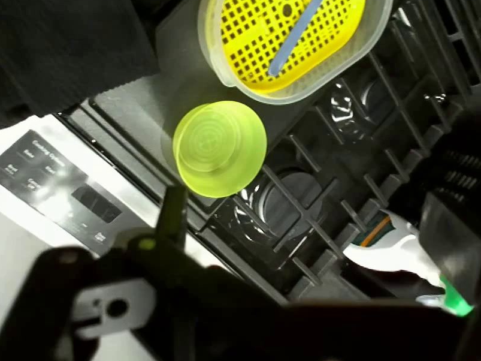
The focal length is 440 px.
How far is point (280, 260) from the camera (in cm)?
73.0
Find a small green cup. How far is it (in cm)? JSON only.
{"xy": [220, 149], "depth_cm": 56.7}
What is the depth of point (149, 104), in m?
0.517
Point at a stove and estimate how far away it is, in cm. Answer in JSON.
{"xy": [290, 201], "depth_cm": 69.1}
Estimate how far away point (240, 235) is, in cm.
67.6
